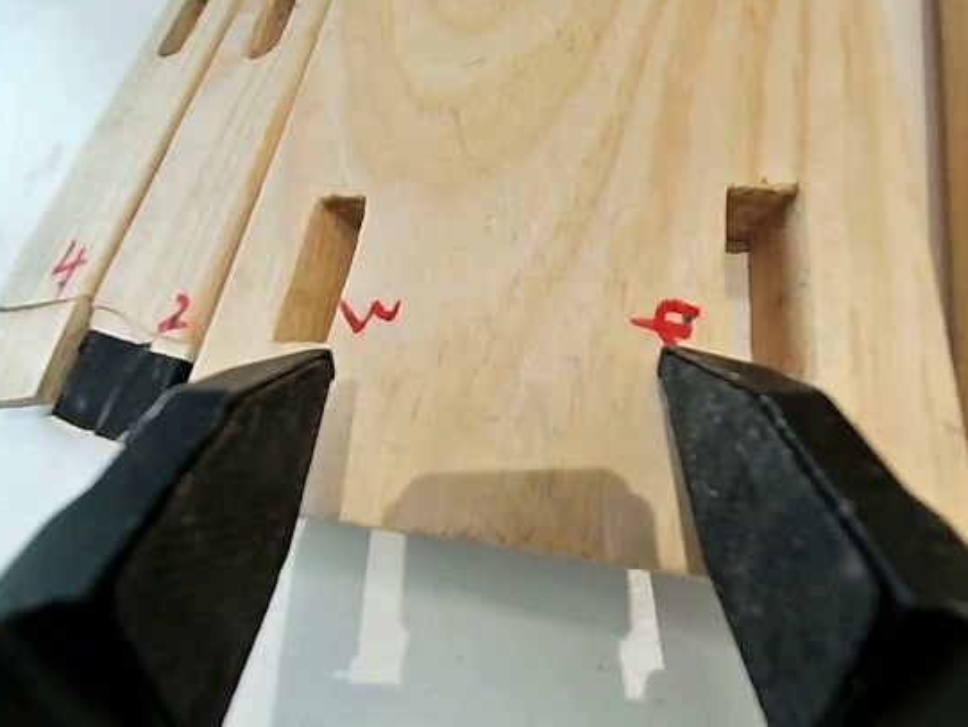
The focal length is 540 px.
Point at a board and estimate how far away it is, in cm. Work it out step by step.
Pixel: (593, 86)
Edge pixels: (251, 218), (924, 218)
Apparent size = 924 - 251 = 673 px
Actual size ≈ 14.9 cm
Distance from the camera = focal length * actual size / apparent size = 540 * 14.9 / 673 = 12.0 cm
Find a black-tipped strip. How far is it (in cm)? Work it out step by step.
Pixel: (120, 378)
Edge pixels: (102, 436), (142, 344)
Apparent size = sqrt((142 - 102)^2 + (436 - 344)^2) = 100 px
Actual size ≈ 2.4 cm
Distance from the camera = focal length * actual size / apparent size = 540 * 2.4 / 100 = 13.0 cm
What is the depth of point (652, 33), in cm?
13.0
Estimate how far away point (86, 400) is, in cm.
13.9
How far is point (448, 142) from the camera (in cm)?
13.4
